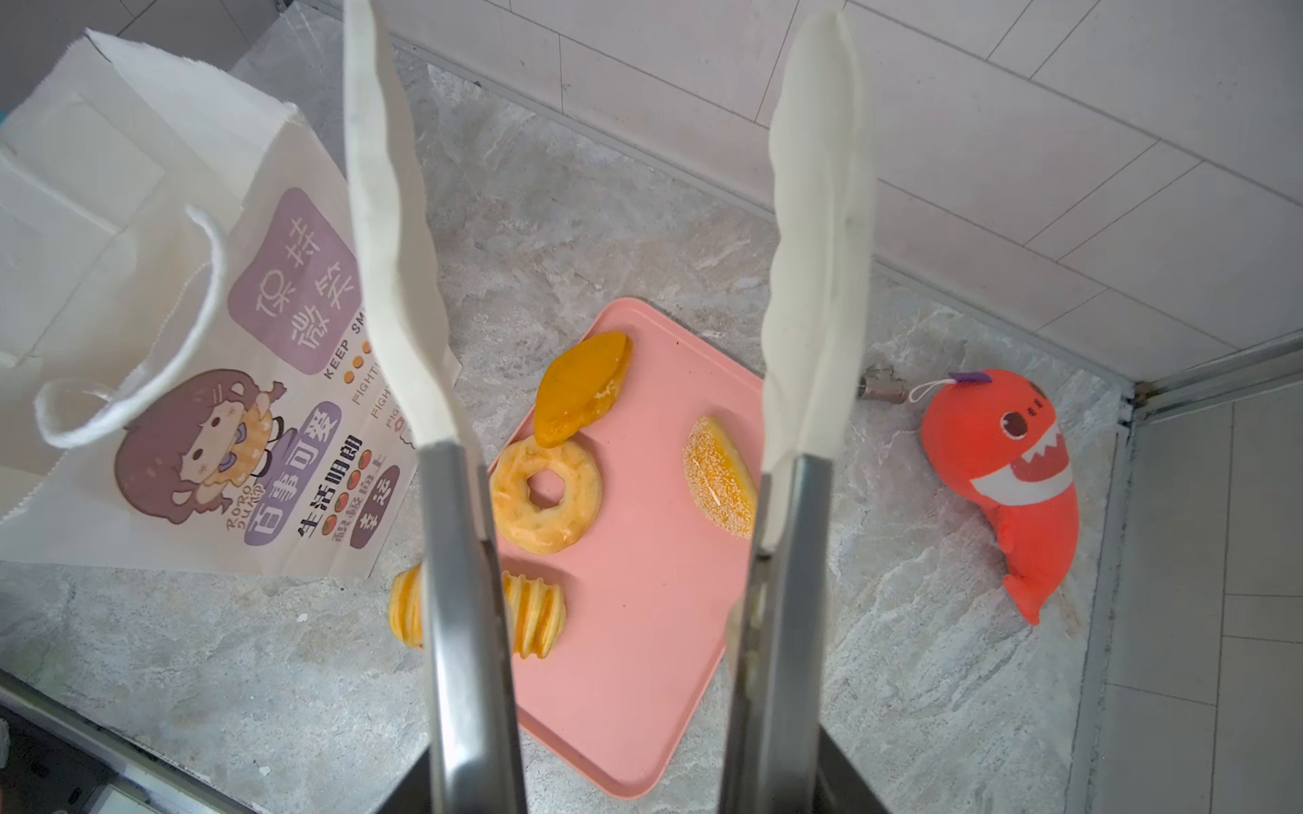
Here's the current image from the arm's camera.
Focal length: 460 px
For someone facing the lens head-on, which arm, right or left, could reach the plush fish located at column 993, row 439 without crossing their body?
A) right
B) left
B) left
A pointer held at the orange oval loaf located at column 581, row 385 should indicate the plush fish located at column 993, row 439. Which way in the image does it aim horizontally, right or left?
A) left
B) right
B) right
